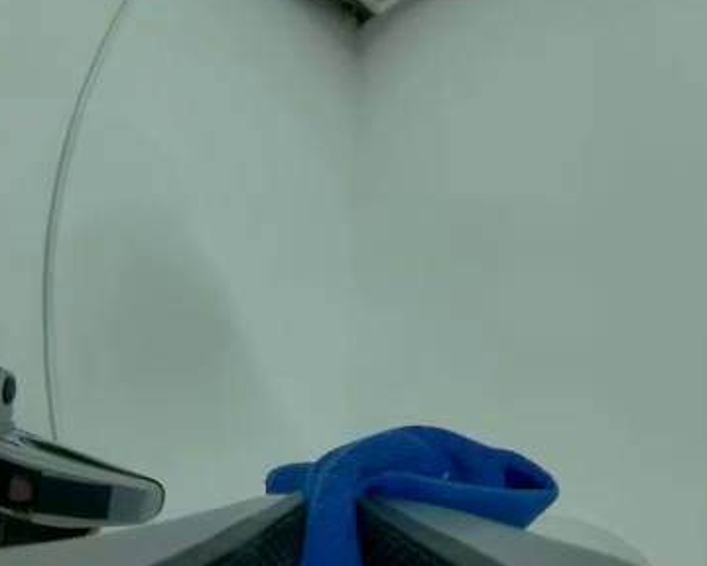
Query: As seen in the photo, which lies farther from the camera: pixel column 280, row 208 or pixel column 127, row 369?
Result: Looks like pixel column 280, row 208.
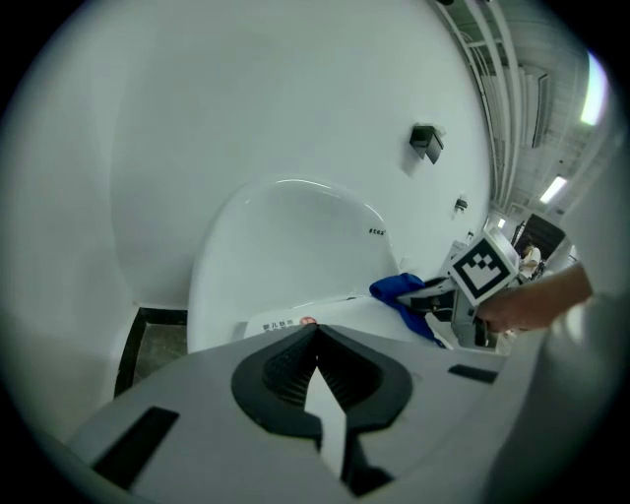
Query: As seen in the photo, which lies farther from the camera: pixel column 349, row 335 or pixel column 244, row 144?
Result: Looks like pixel column 244, row 144.
